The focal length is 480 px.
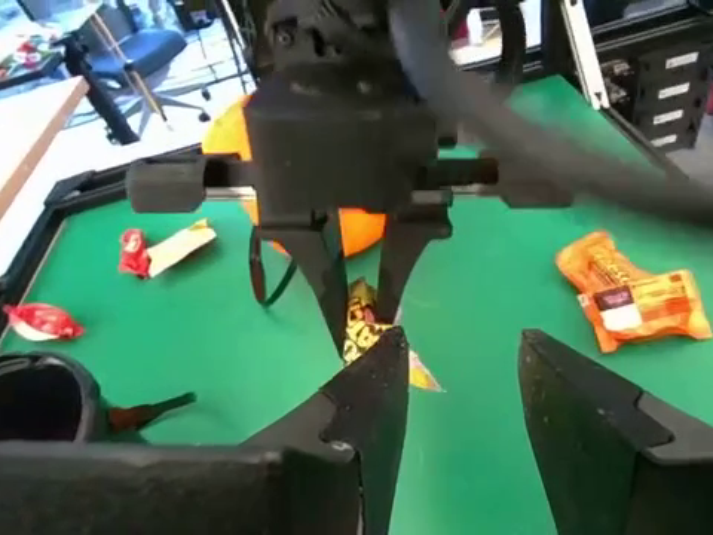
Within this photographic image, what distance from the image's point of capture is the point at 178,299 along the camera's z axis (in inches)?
20.55

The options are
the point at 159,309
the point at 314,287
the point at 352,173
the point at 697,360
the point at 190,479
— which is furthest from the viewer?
the point at 159,309

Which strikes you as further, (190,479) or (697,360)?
(697,360)

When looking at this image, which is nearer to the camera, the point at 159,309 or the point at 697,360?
the point at 697,360

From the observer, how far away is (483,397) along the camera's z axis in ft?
1.136

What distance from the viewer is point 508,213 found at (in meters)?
0.474

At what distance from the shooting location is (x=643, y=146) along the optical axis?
19.24 inches

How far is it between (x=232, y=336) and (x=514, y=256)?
10.75 inches

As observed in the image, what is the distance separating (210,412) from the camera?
16.10 inches

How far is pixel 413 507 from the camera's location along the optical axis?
30.8cm

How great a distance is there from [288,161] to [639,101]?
0.700 metres

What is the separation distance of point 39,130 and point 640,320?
1016 millimetres

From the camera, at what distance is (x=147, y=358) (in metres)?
0.473

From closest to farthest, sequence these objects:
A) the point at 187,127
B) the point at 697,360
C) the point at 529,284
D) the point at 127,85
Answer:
the point at 697,360 < the point at 529,284 < the point at 127,85 < the point at 187,127

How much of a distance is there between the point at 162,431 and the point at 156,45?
2574mm

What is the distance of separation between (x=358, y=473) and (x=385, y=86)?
120mm

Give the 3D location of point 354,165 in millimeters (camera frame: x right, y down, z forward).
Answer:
(0, -30, 143)

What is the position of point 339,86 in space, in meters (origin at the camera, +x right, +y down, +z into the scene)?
(-0.005, -0.056, 0.150)

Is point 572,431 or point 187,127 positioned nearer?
point 572,431

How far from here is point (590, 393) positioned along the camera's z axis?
0.229ft

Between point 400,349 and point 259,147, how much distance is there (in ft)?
0.258

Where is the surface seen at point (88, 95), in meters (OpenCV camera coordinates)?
(-1.080, -0.696, 2.071)

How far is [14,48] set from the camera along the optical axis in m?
1.791
